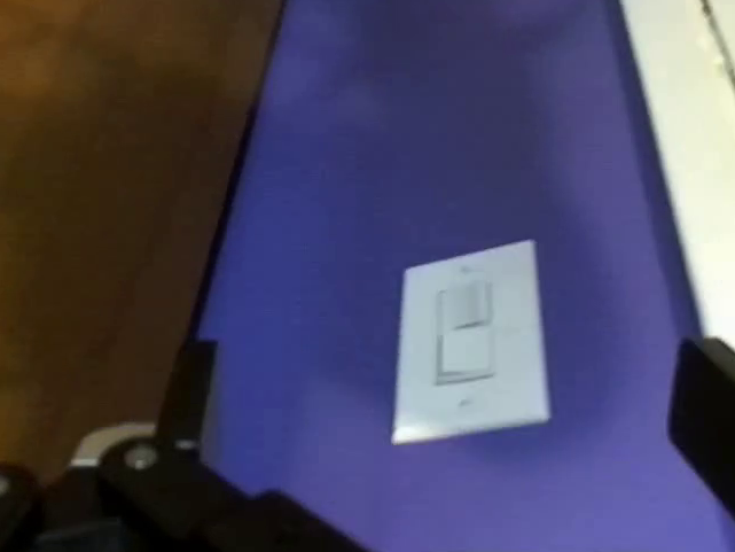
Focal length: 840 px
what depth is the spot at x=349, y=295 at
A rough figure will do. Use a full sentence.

Along the camera's viewing axis, the spot at x=349, y=295 is 532 mm out.

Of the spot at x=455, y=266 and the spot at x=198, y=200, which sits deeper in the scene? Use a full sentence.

Of the spot at x=455, y=266 and the spot at x=198, y=200, the one sitting further away is the spot at x=198, y=200.

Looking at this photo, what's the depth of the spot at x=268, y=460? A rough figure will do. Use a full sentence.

The spot at x=268, y=460 has a depth from the camera of 472 mm.

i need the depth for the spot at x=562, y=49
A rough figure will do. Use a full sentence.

In this image, the depth of the spot at x=562, y=49 is roughly 589 mm.

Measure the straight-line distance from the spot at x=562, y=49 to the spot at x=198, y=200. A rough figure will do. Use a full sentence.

The distance separating the spot at x=562, y=49 and the spot at x=198, y=200 is roughly 276 mm.

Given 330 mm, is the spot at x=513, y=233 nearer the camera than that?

nope

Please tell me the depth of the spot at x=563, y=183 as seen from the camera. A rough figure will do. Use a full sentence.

In this image, the depth of the spot at x=563, y=183 is roughly 509 mm.

